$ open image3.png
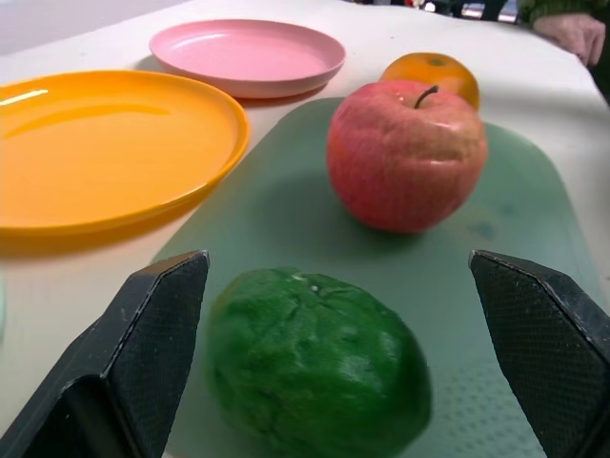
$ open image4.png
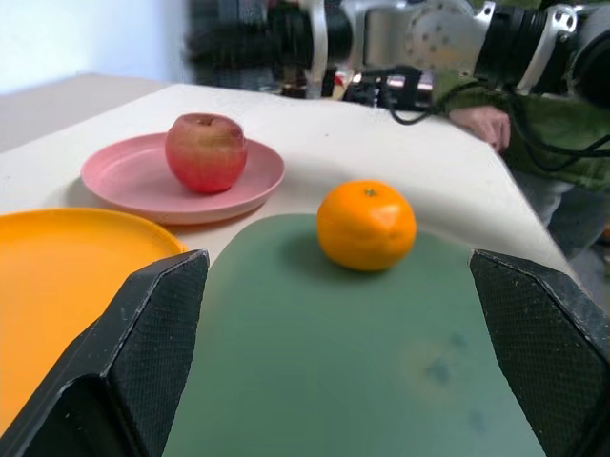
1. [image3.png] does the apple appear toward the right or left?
Right.
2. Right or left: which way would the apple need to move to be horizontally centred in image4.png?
Right.
